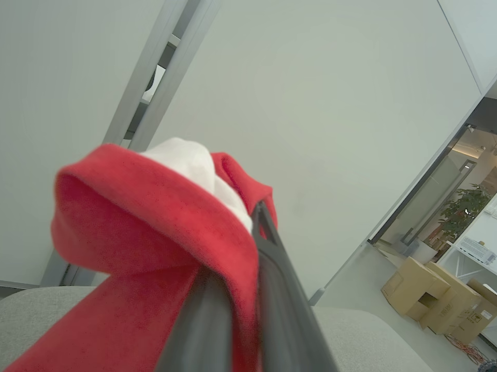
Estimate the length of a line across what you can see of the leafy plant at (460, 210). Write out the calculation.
Real size: about 81.0 cm
Opposite edges: (443, 231), (480, 187)
Size in pixels = sqrt((480 - 443)^2 + (231 - 187)^2) = 57 px
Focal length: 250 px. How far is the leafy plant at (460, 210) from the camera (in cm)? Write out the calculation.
Depth = focal length * real size / size in pixels = 250 * 81.0 / 57 = 355.3 cm
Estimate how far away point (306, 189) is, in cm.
83.4
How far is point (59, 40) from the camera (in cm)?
43.4
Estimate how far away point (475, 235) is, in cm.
273.0
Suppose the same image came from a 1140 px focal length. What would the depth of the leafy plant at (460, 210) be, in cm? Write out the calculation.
Depth = focal length * real size / size in pixels = 1140 * 81.0 / 57 = 1620.0 cm
